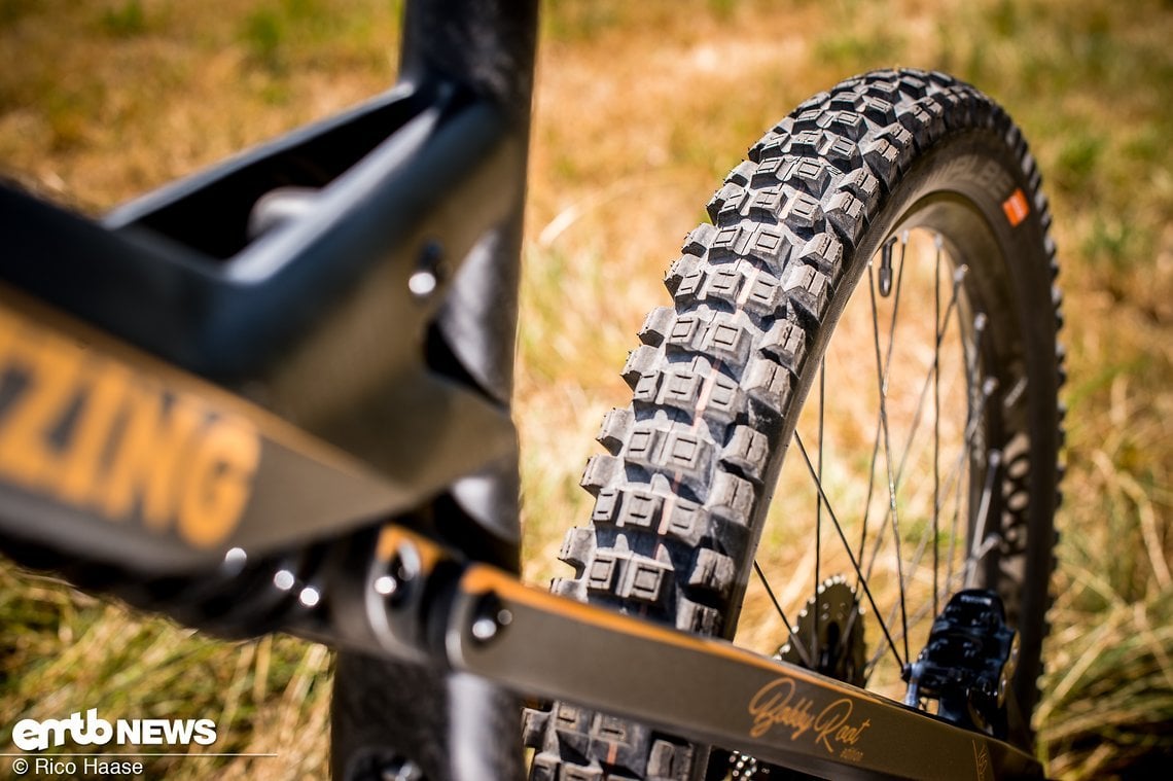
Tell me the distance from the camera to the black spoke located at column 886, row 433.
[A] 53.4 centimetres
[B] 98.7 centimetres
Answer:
[B] 98.7 centimetres
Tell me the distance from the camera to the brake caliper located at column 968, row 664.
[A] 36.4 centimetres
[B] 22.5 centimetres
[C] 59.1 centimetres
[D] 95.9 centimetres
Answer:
[D] 95.9 centimetres
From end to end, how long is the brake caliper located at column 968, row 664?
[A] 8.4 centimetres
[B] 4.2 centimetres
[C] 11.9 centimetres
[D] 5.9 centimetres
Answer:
[A] 8.4 centimetres
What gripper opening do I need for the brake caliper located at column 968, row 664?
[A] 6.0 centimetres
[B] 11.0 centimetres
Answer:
[A] 6.0 centimetres
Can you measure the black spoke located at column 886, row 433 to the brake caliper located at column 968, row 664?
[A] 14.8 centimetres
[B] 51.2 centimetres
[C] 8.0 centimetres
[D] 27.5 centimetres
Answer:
[A] 14.8 centimetres
